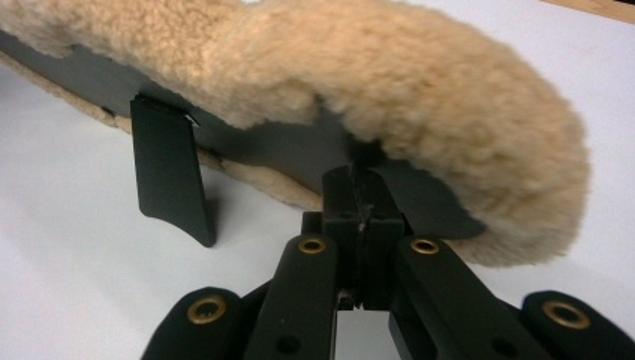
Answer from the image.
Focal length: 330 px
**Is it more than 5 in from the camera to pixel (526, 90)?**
No

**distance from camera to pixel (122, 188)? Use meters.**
0.195 m

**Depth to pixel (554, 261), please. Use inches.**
6.4 in

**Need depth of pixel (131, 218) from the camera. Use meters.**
0.183 m

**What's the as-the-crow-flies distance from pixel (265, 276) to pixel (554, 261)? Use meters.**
0.146 m

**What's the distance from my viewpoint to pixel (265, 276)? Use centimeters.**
16.2 cm

